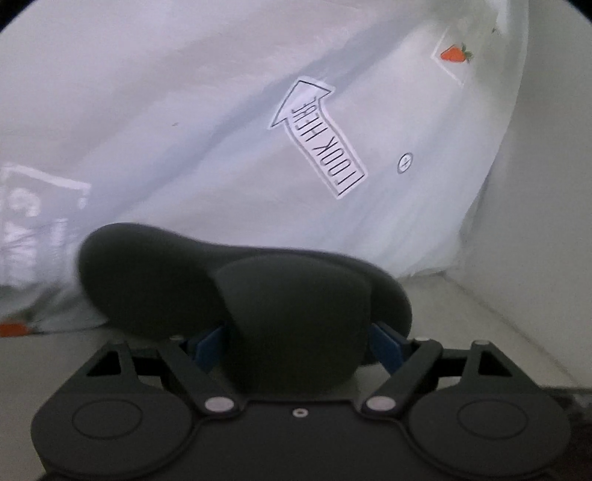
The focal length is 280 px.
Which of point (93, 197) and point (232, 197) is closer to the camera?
point (93, 197)

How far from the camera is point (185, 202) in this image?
0.21 m

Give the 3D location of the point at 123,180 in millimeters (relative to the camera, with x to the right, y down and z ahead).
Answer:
(-132, -57, 169)

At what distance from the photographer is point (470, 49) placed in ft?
0.90

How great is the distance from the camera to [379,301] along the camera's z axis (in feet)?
0.58

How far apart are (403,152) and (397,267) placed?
7.97 inches

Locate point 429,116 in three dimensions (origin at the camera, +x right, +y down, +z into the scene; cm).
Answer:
(17.1, -18.7, 30.5)

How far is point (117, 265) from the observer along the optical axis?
0.504ft

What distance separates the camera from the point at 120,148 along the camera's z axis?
15.6 cm

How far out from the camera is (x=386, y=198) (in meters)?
0.34

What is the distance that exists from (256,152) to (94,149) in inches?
5.30

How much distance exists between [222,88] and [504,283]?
60.5cm

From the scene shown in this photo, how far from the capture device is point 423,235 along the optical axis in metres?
0.44

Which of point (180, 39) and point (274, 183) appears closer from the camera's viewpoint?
point (180, 39)

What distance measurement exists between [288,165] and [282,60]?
9.8cm

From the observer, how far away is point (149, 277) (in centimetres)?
15.7

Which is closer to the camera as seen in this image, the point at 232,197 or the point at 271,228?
the point at 232,197

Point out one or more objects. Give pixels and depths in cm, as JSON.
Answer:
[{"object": "black slipper", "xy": [178, 274], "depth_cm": 15.6}, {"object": "pale wall", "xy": [537, 222], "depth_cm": 40.7}]
